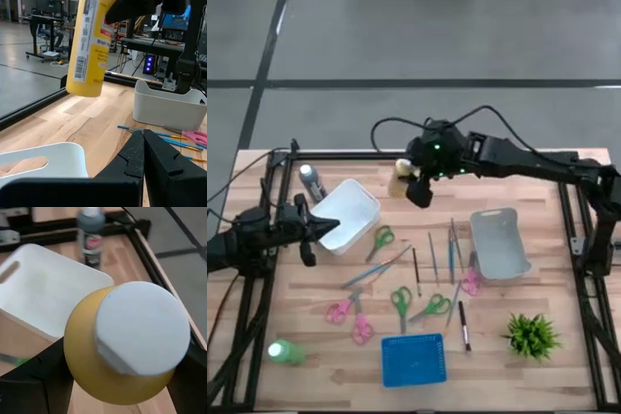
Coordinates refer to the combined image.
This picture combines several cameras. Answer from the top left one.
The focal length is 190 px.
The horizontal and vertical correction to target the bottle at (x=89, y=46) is 0.053 m left and 0.046 m up.
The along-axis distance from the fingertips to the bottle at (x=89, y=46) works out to 0.144 m.
